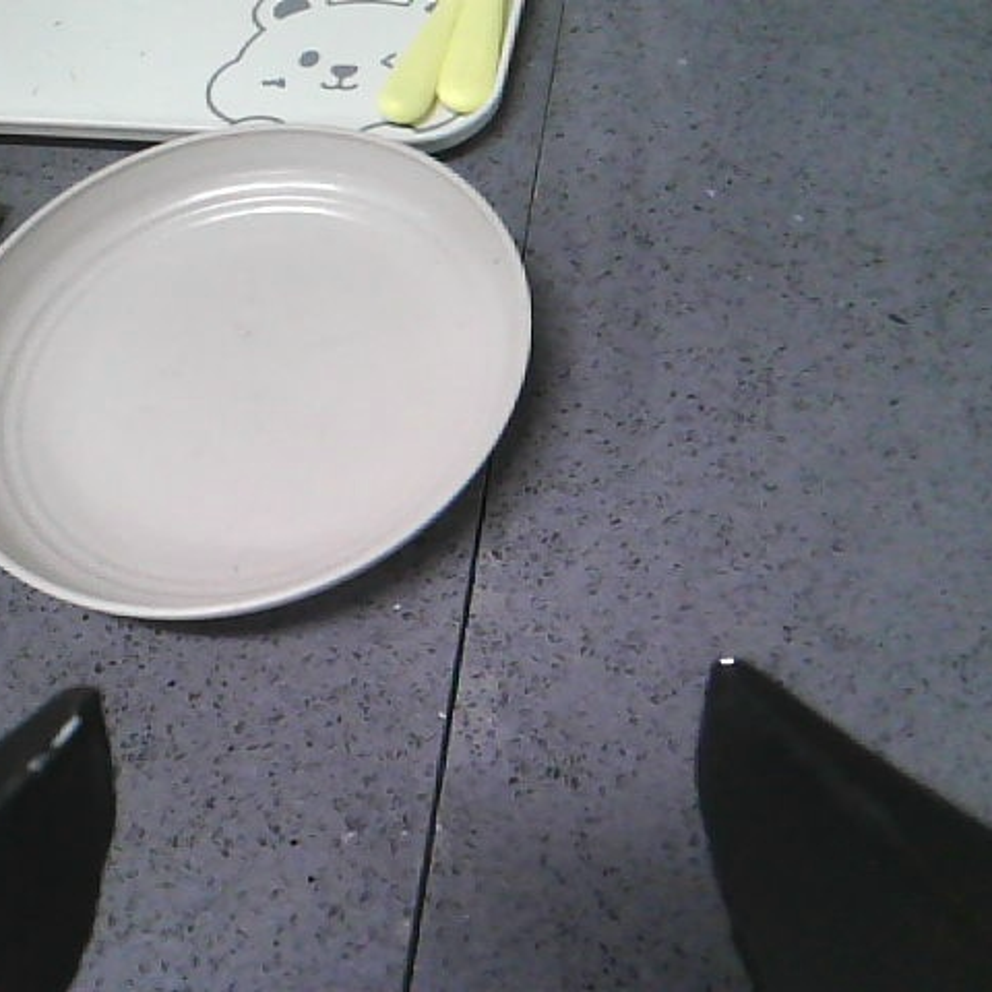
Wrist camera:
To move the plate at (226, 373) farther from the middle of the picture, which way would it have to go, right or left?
left

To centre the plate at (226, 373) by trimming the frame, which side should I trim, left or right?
right

